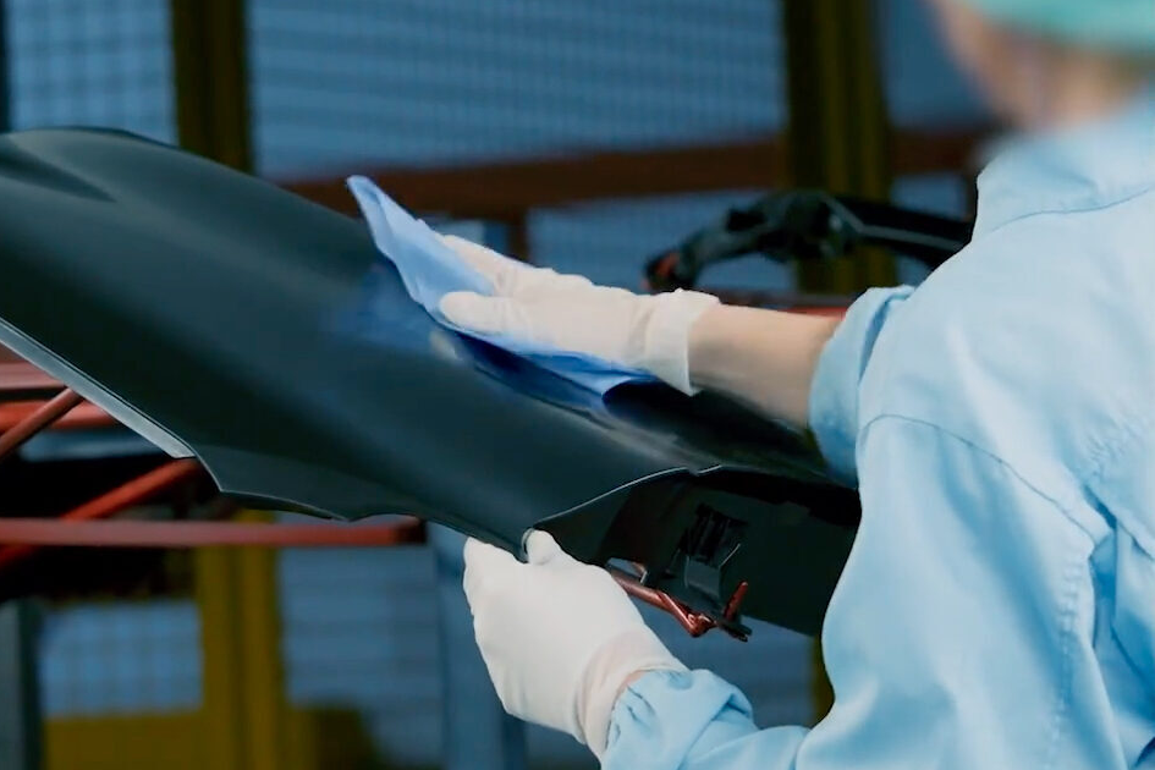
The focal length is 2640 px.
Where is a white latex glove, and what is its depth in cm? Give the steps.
Location: (578, 314)
Endpoints: (446, 296), (687, 342)
Size in the image = sqrt((687 - 446)**2 + (342 - 296)**2) = 245 px
Actual size ~ 18.1 cm
Depth = focal length * actual size / size in the image = 2640 * 18.1 / 245 = 195.0 cm
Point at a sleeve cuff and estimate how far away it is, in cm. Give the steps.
Location: (846, 377)
Endpoints: (824, 460), (872, 289)
Size in the image = sqrt((872 - 824)**2 + (460 - 289)**2) = 178 px
Actual size ~ 12.3 cm
Depth = focal length * actual size / size in the image = 2640 * 12.3 / 178 = 182.4 cm
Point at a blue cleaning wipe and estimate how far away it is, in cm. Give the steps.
Location: (457, 275)
Endpoints: (348, 187), (604, 390)
Size in the image = sqrt((604 - 348)**2 + (390 - 187)**2) = 327 px
Actual size ~ 24.3 cm
Depth = focal length * actual size / size in the image = 2640 * 24.3 / 327 = 196.2 cm
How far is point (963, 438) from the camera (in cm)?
151.2
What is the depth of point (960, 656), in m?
1.507
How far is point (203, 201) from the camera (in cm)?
204.9
